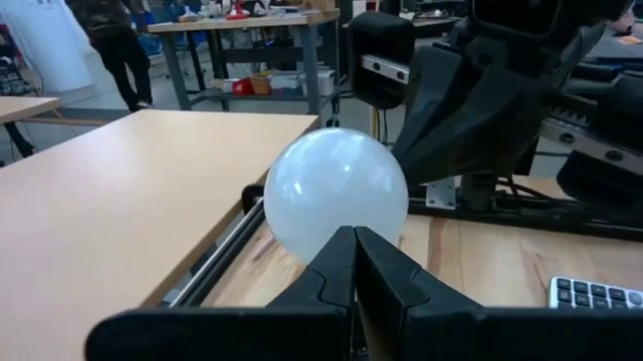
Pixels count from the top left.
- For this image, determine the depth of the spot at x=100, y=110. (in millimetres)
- 3738 millimetres
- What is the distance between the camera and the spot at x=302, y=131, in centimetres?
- 94.0 centimetres
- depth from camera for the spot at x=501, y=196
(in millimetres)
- 564 millimetres
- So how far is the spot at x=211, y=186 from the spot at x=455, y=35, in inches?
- 24.2 inches
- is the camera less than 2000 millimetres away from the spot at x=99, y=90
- no
